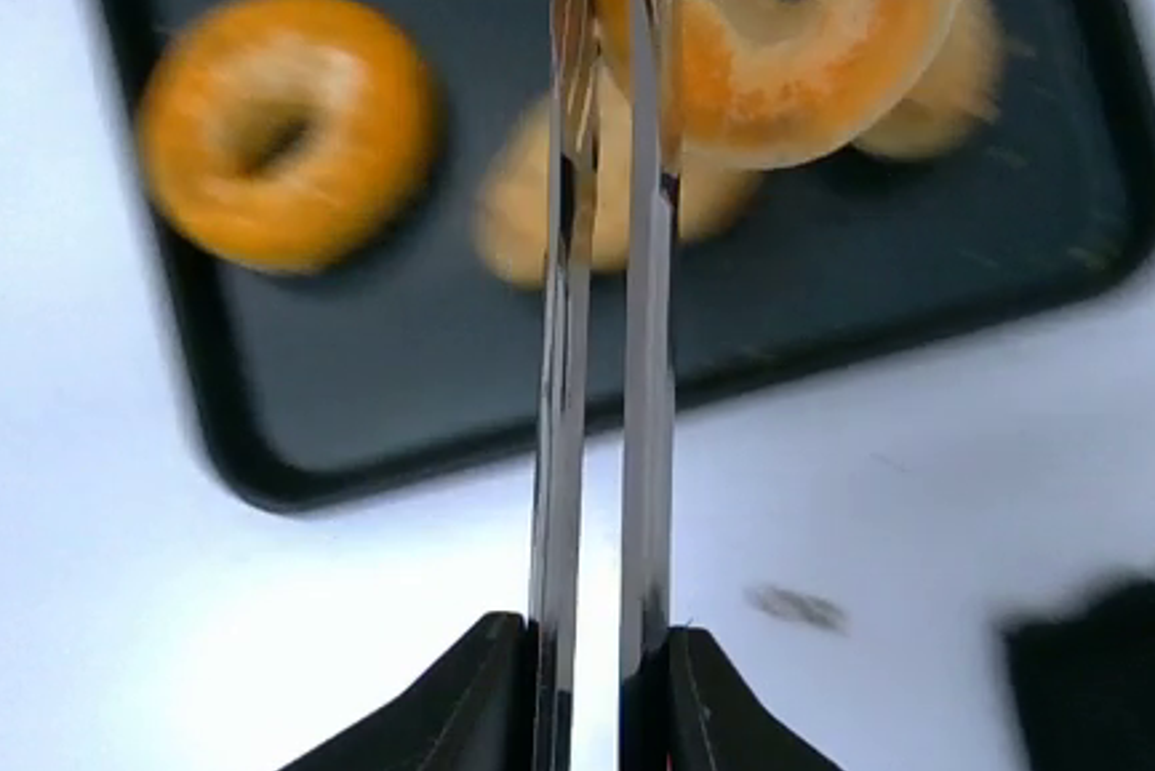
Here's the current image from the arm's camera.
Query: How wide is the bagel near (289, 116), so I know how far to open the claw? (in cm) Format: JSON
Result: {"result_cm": 9.7}
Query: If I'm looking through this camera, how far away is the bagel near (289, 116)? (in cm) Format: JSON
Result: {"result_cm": 34.1}
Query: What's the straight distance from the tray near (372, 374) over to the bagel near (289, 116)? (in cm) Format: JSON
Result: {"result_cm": 8.8}
